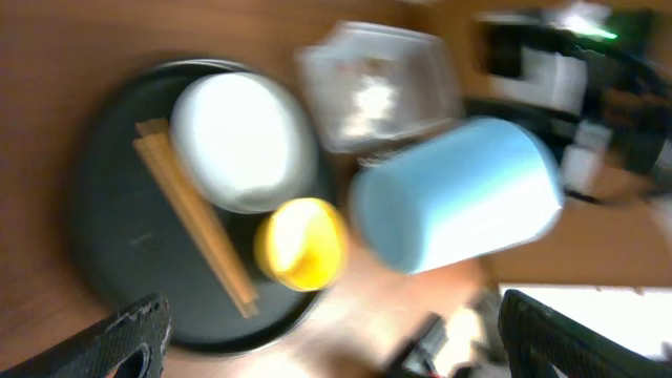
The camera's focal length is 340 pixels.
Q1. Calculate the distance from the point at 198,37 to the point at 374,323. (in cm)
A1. 52.0 centimetres

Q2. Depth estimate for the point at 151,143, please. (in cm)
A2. 37.2 centimetres

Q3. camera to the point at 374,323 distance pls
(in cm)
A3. 59.3 centimetres

